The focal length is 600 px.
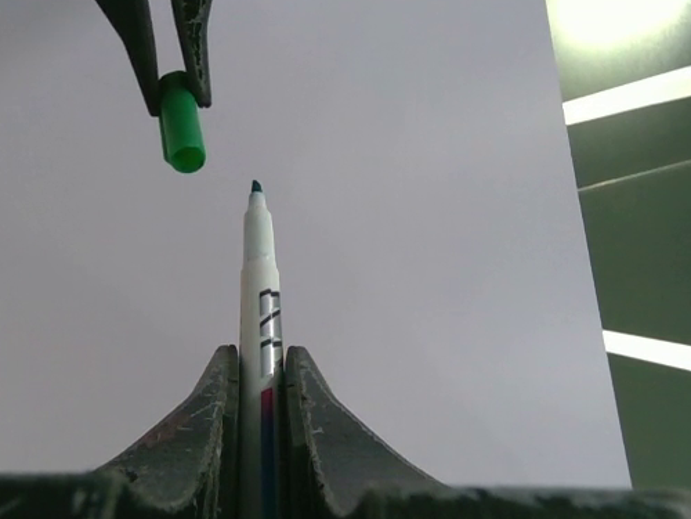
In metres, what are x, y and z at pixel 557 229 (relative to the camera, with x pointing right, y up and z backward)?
(0.292, 0.042, -0.864)

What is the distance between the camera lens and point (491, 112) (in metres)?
0.823

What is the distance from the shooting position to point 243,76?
0.714m

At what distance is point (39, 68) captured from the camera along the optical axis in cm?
63.8

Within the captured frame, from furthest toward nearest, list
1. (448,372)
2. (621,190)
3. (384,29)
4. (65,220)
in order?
(621,190) → (448,372) → (384,29) → (65,220)

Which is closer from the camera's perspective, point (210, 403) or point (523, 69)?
point (210, 403)

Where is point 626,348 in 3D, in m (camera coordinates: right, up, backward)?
(0.449, -0.143, -1.005)

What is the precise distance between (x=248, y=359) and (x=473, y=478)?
31.26 inches

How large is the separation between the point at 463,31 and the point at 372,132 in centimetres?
18.5

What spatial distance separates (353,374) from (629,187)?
0.545 metres

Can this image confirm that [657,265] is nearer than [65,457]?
No

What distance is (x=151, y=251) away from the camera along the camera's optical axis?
68.6 cm

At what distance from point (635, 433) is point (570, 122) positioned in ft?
1.696

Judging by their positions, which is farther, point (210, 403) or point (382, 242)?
point (382, 242)

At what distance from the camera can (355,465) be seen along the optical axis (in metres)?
0.075

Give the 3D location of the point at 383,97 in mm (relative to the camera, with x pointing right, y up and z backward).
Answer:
(46, 205, -773)

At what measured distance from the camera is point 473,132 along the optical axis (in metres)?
0.815

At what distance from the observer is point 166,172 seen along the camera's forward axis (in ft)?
2.258

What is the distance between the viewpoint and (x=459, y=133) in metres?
0.809

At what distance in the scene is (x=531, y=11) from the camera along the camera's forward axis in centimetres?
83.5

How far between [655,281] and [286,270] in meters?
0.631

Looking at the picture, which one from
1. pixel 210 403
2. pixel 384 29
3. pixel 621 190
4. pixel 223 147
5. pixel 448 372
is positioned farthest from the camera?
pixel 621 190

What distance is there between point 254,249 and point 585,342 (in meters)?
0.831
